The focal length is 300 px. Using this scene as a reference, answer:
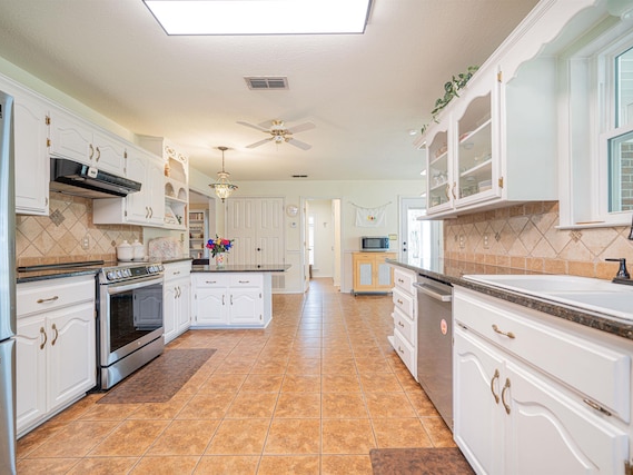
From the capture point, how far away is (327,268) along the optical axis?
9595 mm

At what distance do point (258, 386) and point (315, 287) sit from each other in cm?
517

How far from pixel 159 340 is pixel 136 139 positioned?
8.03 feet

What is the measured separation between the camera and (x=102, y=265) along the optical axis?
8.66 ft

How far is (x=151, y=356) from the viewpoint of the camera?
288 centimetres

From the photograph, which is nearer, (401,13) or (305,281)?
(401,13)

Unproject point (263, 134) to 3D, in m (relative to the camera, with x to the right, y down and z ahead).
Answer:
(-0.64, -1.25, 3.69)

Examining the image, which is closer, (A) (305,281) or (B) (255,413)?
(B) (255,413)

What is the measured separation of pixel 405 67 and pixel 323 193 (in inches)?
171

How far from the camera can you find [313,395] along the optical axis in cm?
216

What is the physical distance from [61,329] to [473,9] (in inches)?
125

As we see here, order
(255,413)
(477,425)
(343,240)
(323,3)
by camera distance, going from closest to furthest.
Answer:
(477,425) < (323,3) < (255,413) < (343,240)

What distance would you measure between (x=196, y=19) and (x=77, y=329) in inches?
84.1

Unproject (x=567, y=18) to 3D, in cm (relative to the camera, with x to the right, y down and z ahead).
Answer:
(101, -88, 116)

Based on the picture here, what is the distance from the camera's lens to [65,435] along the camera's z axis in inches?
71.7

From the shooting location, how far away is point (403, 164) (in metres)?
5.08

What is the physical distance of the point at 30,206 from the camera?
2121mm

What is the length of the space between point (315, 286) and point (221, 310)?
404 centimetres

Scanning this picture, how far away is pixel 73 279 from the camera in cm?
213

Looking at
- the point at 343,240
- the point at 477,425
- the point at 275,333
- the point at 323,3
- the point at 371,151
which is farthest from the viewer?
the point at 343,240

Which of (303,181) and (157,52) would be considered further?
(303,181)

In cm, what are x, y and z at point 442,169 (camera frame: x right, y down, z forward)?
(108, -58, 253)

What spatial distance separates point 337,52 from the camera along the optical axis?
2095mm
